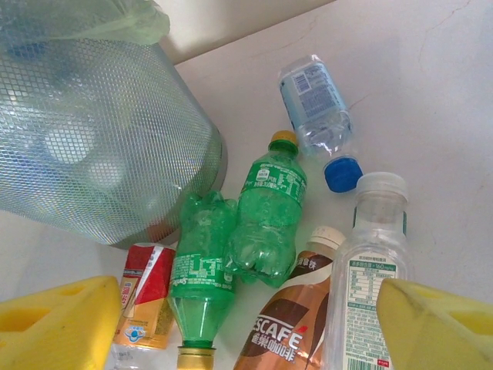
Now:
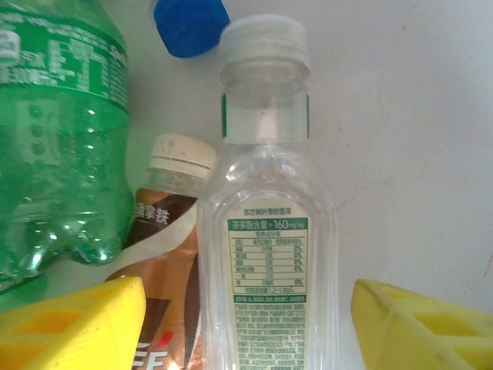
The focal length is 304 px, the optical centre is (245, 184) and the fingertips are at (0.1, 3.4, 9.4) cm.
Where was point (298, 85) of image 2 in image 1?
[398, 205]
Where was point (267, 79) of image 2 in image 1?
[380, 200]
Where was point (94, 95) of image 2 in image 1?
[291, 197]
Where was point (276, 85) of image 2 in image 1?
[385, 204]
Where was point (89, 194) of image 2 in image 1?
[278, 240]
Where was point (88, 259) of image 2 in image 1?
[268, 273]
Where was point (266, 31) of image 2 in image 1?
[382, 178]
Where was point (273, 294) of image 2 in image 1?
[371, 305]
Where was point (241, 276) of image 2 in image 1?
[353, 291]
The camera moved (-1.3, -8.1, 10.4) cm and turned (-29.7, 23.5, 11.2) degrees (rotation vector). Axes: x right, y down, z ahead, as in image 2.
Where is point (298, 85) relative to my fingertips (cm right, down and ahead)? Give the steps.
In image 1: (398, 205)
Lens distortion: small
Corrected for the turn = (398, 205) rotated by (29.7, -23.5, -11.2) degrees = (255, 24)
Disparity in y = 24 - 85 = -61 px
Pixels from centre = 24 - 184 = -160 px
Depth = (focal length * move down - pixels from centre * move ahead) / disparity = (304 * (-8.1) - (-160) * 10.4) / (-61) = (-2462.4 - (-1664)) / (-61) = -798.4 / (-61) = 13.1 cm
Right of the camera = (x - centre x) * depth / focal length = (298 - 245) * 13.1 / 304 = 2.3 cm
Down from the camera = (y - centre y) * depth / focal length = (85 - 184) * 13.1 / 304 = -4.3 cm
Offset = (right, down, depth) - fingertips = (2.3, -4.3, 13.1) - (0.1, 3.4, 9.4) = (2.2, -7.7, 3.7) cm
If I closed now, would that point be between the fingertips? no
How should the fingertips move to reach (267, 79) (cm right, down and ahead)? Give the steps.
In image 1: (380, 200)
Lens distortion: small
Corrected for the turn = (380, 200) rotated by (29.7, -23.5, -11.2) degrees = (238, 20)
Disparity in y = 20 - 79 = -59 px
Pixels from centre = 20 - 184 = -164 px
Depth = (focal length * move down - pixels from centre * move ahead) / disparity = (304 * (-8.1) - (-164) * 10.4) / (-59) = (-2462.4 - (-1705.6)) / (-59) = -756.8 / (-59) = 12.8 cm
Right of the camera = (x - centre x) * depth / focal length = (267 - 245) * 12.8 / 304 = 0.9 cm
Down from the camera = (y - centre y) * depth / focal length = (79 - 184) * 12.8 / 304 = -4.4 cm
Offset = (right, down, depth) - fingertips = (0.9, -4.4, 12.8) - (0.1, 3.4, 9.4) = (0.8, -7.8, 3.4) cm
If I closed now, would that point be between the fingertips? no
